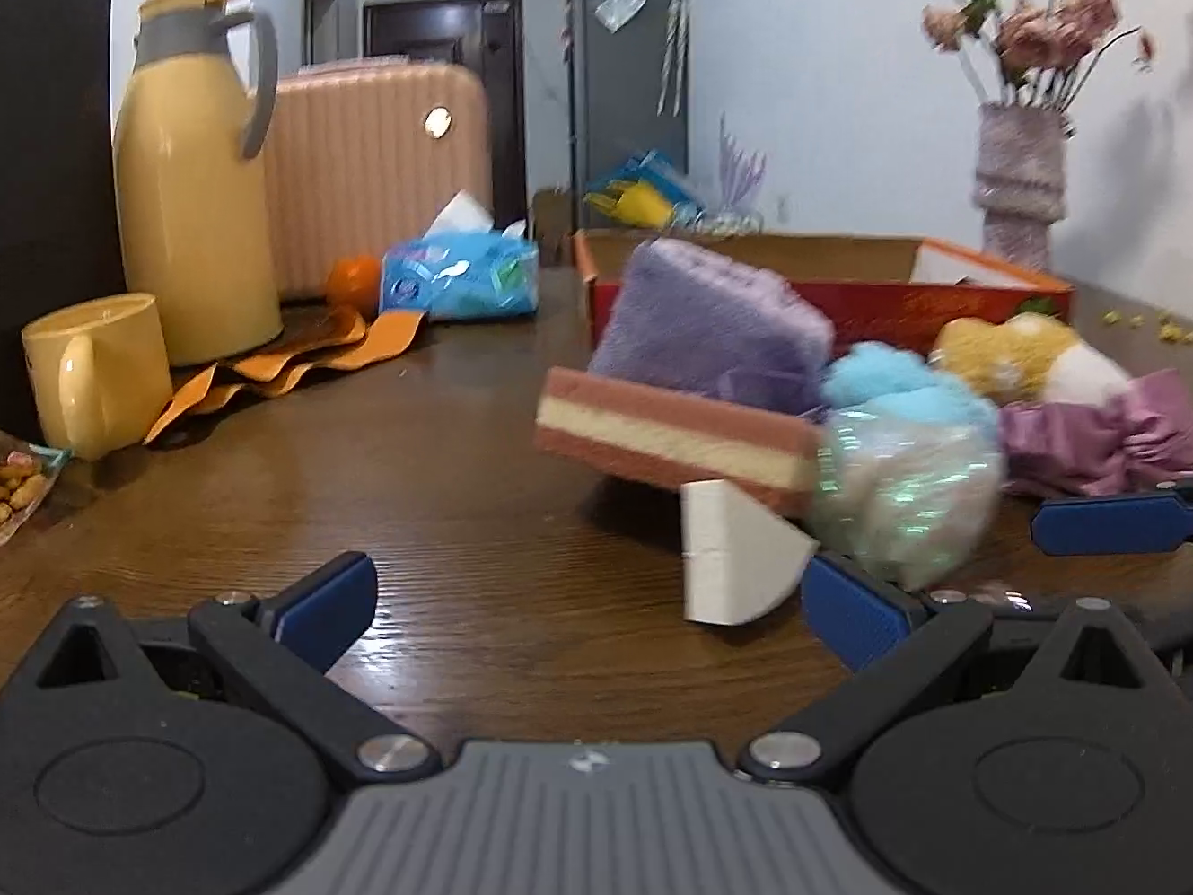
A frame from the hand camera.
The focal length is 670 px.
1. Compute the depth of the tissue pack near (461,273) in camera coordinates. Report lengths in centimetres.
Approximately 54 cm
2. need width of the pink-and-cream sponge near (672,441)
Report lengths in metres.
Approximately 0.03 m
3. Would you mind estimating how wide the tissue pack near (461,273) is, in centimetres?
Approximately 13 cm
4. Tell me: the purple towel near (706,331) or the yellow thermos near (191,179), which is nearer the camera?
The purple towel
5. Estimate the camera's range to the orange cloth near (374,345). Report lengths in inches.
Approximately 19 in
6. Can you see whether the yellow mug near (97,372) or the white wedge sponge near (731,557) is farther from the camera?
The yellow mug
